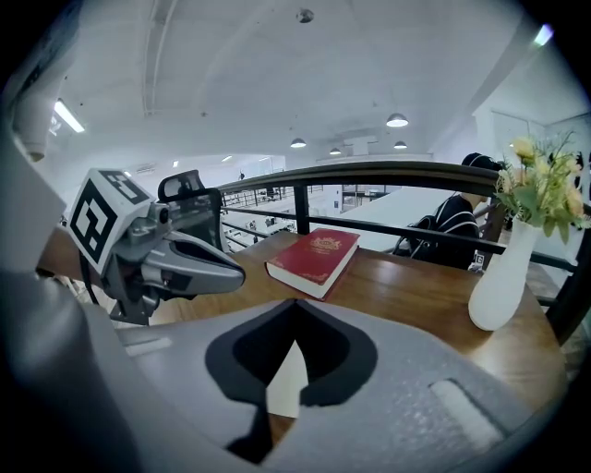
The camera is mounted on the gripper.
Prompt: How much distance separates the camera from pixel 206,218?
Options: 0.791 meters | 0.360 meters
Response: 0.791 meters

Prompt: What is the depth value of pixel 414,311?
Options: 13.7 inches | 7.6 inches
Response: 7.6 inches

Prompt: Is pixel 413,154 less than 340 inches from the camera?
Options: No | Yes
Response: Yes

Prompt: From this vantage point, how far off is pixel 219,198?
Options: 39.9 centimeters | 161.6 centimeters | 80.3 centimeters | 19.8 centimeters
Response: 80.3 centimeters

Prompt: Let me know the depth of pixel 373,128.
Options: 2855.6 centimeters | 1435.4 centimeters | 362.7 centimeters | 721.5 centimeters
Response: 362.7 centimeters

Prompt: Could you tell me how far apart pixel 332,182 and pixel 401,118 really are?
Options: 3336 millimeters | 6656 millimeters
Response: 3336 millimeters

